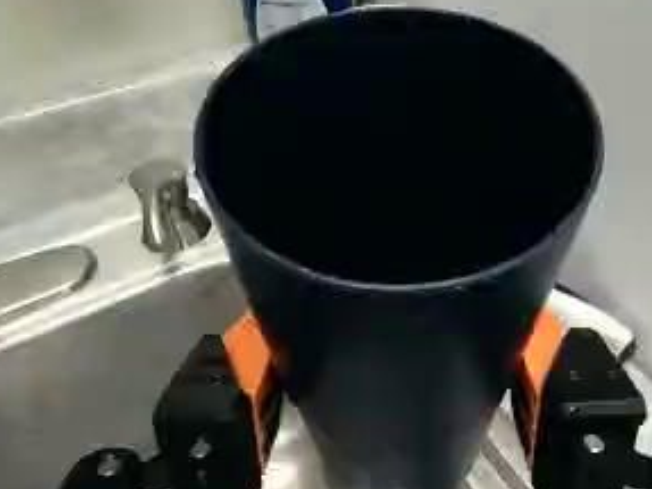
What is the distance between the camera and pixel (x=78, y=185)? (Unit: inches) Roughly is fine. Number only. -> 19
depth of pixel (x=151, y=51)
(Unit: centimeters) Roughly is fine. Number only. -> 48
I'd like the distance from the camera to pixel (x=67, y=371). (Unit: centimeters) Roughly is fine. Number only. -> 43
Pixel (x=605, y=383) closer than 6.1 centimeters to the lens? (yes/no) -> no
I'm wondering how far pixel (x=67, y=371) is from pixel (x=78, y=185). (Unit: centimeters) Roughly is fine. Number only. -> 16
